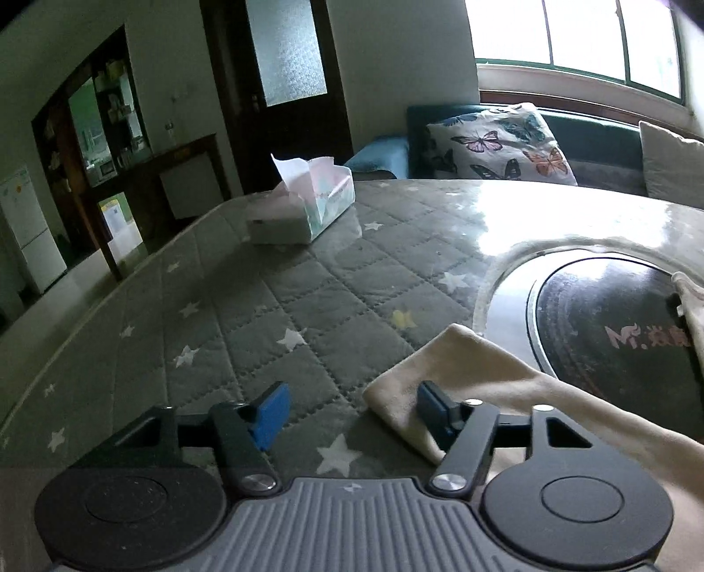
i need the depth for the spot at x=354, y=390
Around 0.19 metres.
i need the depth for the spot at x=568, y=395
Around 0.14 metres.
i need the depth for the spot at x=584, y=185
Around 1.35 metres.
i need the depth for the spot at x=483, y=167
Around 1.21 metres.
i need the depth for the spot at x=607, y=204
Around 0.35 metres.
